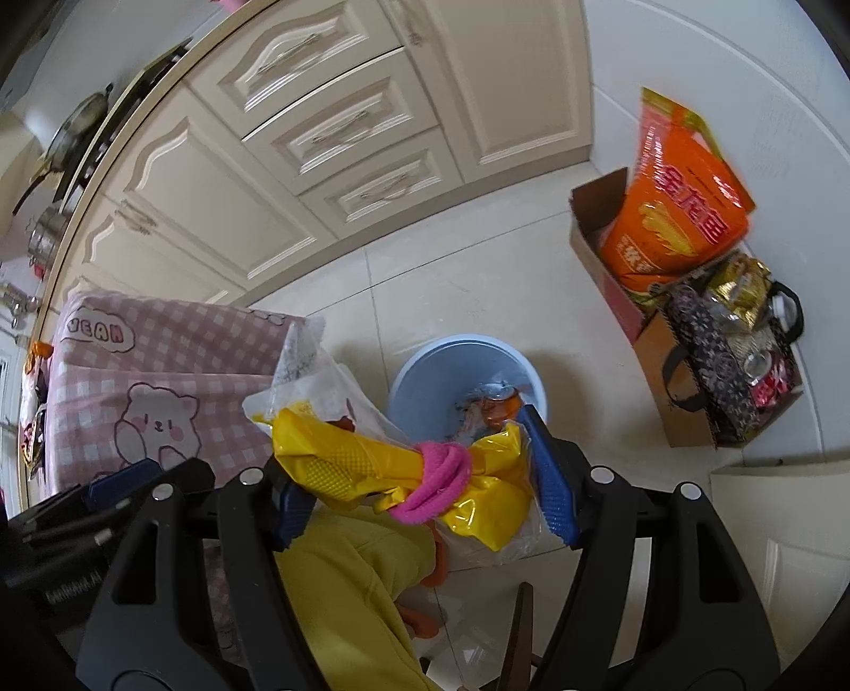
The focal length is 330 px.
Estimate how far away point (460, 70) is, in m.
0.541
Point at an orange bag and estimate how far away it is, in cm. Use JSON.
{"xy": [686, 207], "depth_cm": 40.4}
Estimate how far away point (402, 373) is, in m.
0.521
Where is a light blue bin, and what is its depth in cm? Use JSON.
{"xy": [432, 387], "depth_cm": 60.9}
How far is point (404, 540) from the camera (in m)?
0.420
